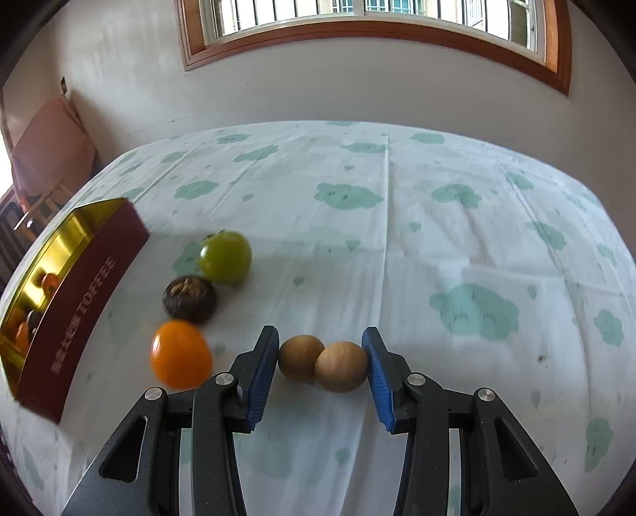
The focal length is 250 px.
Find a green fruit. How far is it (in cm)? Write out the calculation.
Pixel: (226, 253)
Endpoints: (221, 283), (230, 231)
Size in the image = √((230 - 221)² + (283 - 231)²) = 53 px
Real size ≈ 3.3 cm
Distance from the camera = focal length × real size / size in the image = 250 × 3.3 / 53 = 15.6 cm
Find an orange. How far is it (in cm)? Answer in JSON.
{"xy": [179, 353], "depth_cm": 9.9}
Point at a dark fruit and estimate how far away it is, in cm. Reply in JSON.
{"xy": [189, 296], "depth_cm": 13.3}
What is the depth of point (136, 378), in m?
0.11
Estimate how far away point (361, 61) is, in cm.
56.0
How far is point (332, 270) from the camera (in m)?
0.16
